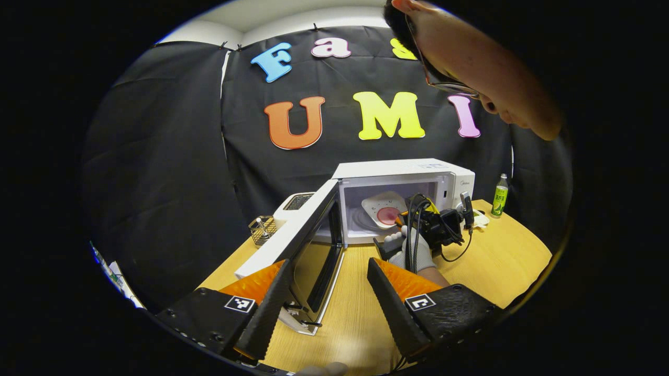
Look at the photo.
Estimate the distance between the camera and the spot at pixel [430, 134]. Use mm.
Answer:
704
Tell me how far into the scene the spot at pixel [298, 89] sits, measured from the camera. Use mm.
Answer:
690
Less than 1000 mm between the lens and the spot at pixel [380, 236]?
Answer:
yep
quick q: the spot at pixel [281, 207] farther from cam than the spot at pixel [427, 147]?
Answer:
nope
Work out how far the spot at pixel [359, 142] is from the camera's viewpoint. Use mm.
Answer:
756
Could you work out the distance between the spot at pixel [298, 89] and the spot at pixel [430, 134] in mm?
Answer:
708
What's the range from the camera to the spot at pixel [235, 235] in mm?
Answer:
765
